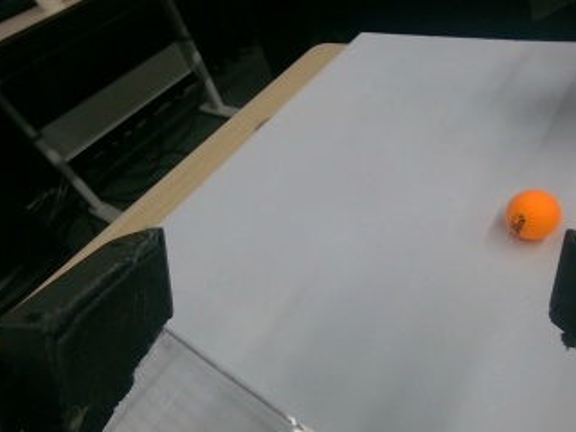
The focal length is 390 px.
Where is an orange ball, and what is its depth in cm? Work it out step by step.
Location: (533, 211)
Edge pixels: (533, 189), (533, 238)
Apparent size = 238 − 189 = 49 px
Physical size ≈ 3.9 cm
Depth = focal length × physical size / apparent size = 390 × 3.9 / 49 = 31.0 cm
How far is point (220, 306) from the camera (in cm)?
35.3
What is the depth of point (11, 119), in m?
1.320
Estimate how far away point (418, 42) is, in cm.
60.3
